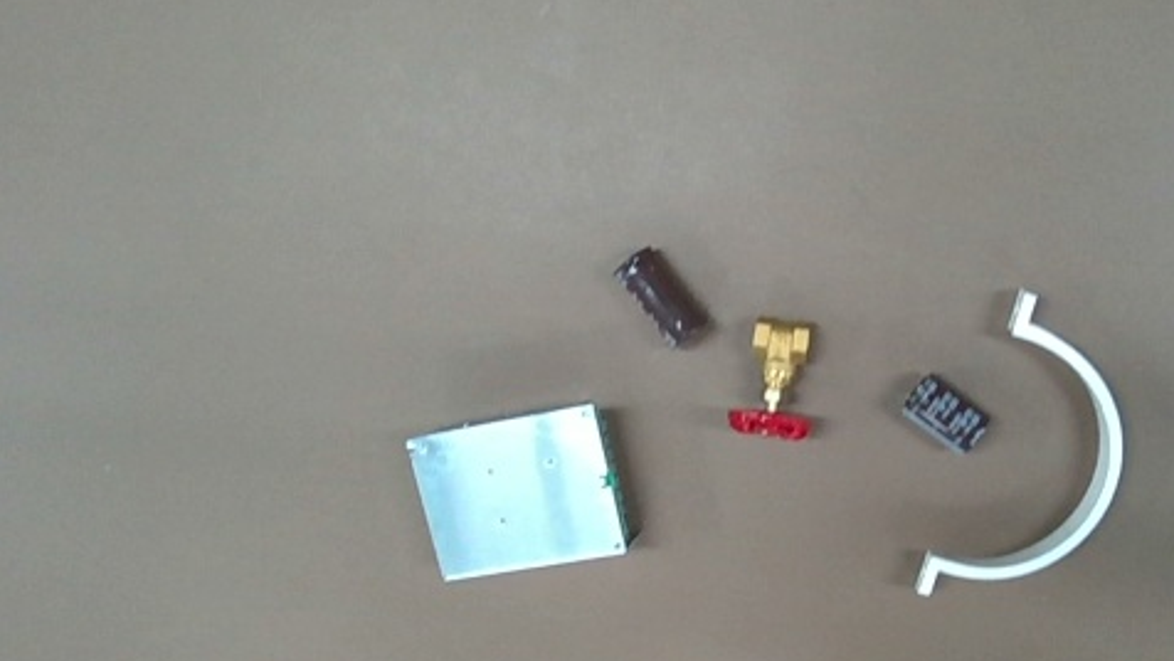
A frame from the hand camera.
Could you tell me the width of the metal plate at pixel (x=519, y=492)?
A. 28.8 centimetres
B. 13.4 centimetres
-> B. 13.4 centimetres
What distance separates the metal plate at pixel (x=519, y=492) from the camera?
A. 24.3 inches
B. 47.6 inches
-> A. 24.3 inches
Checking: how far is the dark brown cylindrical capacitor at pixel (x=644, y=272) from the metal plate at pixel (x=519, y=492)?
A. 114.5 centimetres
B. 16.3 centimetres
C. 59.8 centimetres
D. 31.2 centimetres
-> B. 16.3 centimetres
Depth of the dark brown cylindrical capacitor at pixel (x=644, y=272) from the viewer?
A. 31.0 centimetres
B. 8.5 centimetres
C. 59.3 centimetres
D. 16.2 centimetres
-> C. 59.3 centimetres
